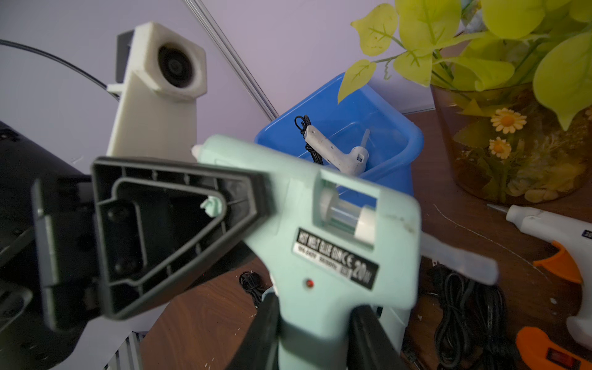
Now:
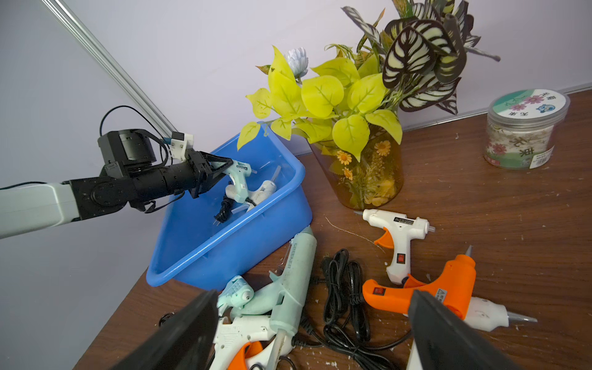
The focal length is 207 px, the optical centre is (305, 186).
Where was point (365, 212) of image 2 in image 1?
[514, 210]
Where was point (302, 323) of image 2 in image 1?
[403, 347]
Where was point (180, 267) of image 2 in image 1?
hidden
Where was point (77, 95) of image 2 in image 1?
hidden
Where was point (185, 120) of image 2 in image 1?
[263, 73]
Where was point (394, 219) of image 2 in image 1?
[583, 234]
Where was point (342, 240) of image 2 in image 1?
[461, 242]
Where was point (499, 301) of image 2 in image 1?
out of view
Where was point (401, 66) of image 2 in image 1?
out of view
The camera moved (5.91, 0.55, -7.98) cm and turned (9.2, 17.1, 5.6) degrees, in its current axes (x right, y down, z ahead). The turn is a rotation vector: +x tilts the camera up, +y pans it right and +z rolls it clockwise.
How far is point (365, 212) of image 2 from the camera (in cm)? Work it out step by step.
In image 1: (514, 210)
Lens distortion: small
Corrected for the turn = (514, 210) rotated by (-9.2, -17.1, -5.6) degrees = (421, 222)
Parallax in x = 421 − 365 = 56 px
Pixels from centre = 421 − 305 = 116 px
Depth = (focal length × move right − pixels from centre × move ahead) ÷ parallax = (207 × 5.91 − 116 × (-7.98)) ÷ 56 = (1223.37 − (-925.68)) ÷ 56 = 2149.05 ÷ 56 = 38.4 cm
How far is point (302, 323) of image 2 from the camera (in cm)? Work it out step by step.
In image 1: (403, 347)
Lens distortion: small, but non-square pixels can throw off triangulation
Depth ≈ 30.6 cm
